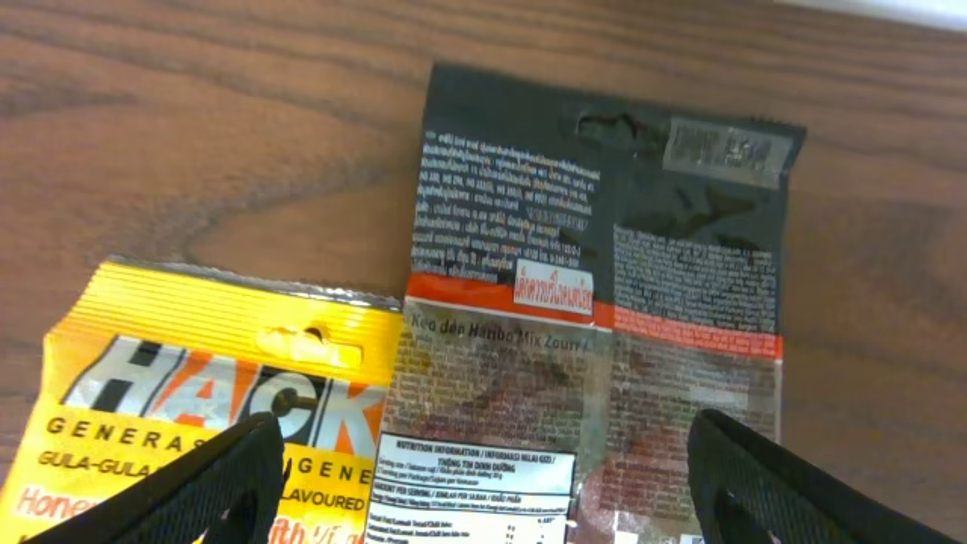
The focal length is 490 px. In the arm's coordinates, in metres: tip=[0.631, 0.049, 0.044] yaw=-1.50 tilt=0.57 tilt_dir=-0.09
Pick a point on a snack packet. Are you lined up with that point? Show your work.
Snack packet: at (593, 325)
Going straight down, the gripper lands at: (467, 423)
Error right in the image ~ 0.035 m
Error up in the image ~ 0.025 m
Image right, in the arm's axes = (cos(yaw), sin(yaw)) = (cos(-1.50), sin(-1.50)) = (0.071, -0.997)
Image up, in the arm's axes = (-sin(yaw), cos(yaw)) = (0.997, 0.071)
Move = error right * image right + error up * image up = 0.035 * (0.071, -0.997) + 0.025 * (0.997, 0.071) = (0.027, -0.033) m
Target = tip + move = (0.631, 0.049) + (0.027, -0.033) = (0.658, 0.016) m
Length of the move = sqrt(0.027**2 + (-0.033)**2) = 0.043 m
Lined up (within 0.02 m)? 0.043 >= 0.02, so no
